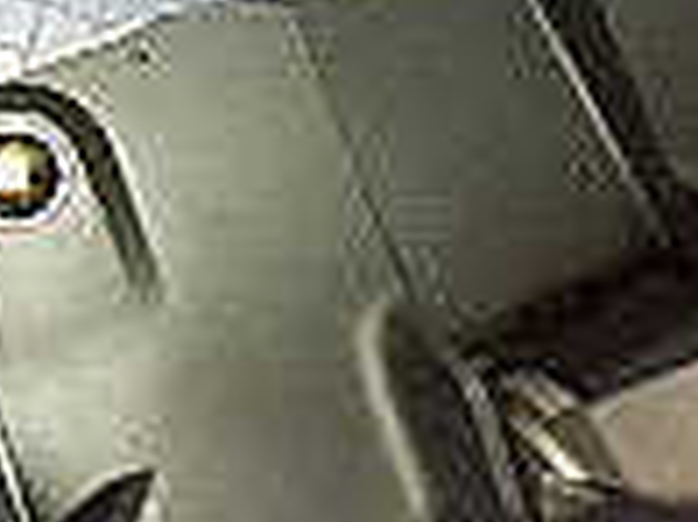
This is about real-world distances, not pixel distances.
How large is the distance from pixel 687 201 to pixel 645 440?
8.99 inches

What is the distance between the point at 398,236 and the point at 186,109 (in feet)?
0.486

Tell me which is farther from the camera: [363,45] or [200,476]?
[363,45]

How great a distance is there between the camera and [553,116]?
448mm

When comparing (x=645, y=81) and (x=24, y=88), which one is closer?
(x=24, y=88)

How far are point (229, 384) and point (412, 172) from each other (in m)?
0.178

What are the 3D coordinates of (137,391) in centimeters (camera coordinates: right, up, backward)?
(-10.8, -6.7, -31.2)

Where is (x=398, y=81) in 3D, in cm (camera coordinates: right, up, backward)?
(3.1, 11.8, -42.4)

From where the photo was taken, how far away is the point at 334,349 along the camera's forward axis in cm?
34.6

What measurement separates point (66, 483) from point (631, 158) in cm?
40.2

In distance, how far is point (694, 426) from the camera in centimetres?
26.5

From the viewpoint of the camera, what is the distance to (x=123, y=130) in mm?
326

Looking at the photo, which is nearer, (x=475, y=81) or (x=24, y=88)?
(x=24, y=88)

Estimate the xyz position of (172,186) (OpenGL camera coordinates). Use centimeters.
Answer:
(-9.5, 4.0, -33.0)

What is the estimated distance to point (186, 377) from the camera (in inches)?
12.61

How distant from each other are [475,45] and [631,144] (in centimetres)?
12.1

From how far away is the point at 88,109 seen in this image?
32.0cm

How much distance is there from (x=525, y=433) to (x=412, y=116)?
208 mm

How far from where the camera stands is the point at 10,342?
0.976 feet

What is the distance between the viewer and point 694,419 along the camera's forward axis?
26.5 cm

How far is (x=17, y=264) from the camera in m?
0.302
